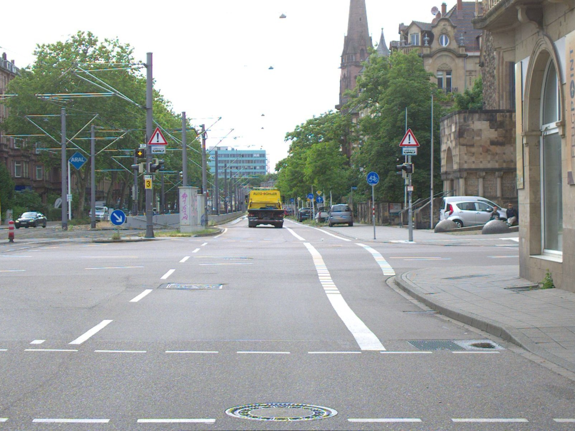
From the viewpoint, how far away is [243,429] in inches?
316

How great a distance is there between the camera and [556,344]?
12.9 m

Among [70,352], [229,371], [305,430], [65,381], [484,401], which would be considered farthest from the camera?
[70,352]

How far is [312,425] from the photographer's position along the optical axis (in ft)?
26.8

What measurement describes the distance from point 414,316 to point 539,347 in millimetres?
4519

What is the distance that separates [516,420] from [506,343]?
5135mm

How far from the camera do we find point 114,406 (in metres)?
8.88

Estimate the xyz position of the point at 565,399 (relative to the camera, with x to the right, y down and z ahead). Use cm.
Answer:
(211, 140, 940)

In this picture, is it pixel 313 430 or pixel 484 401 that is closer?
pixel 313 430

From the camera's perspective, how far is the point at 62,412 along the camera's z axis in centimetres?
860

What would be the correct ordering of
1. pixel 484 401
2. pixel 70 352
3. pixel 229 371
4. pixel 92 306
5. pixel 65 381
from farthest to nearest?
pixel 92 306 → pixel 70 352 → pixel 229 371 → pixel 65 381 → pixel 484 401

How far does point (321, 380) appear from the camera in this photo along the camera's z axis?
411 inches

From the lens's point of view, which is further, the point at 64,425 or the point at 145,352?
the point at 145,352

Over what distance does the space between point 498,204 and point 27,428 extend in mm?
58267

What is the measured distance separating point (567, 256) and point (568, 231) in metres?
1.17

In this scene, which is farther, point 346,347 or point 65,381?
point 346,347

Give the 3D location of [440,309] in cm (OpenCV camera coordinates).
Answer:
(235, 144, 1893)

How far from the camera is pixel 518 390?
9.83 m

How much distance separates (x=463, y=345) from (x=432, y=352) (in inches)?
32.0

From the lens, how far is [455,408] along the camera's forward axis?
8.92 meters

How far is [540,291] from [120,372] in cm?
1022

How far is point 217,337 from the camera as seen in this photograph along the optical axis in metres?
13.7

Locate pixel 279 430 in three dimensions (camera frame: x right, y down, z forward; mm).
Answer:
(-50, 1380, 7974)
